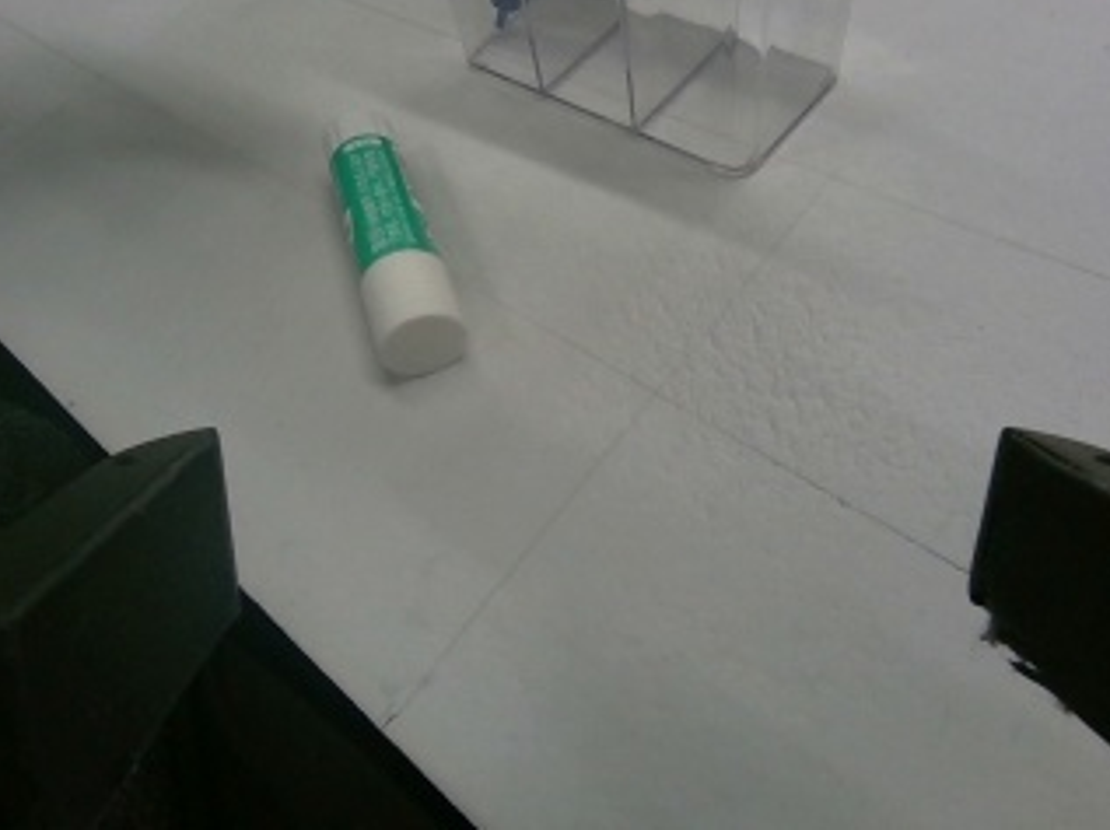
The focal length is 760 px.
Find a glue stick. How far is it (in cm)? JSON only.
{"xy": [411, 306], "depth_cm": 20.6}
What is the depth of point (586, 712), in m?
0.171
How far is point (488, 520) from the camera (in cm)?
19.9
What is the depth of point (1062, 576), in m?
0.076
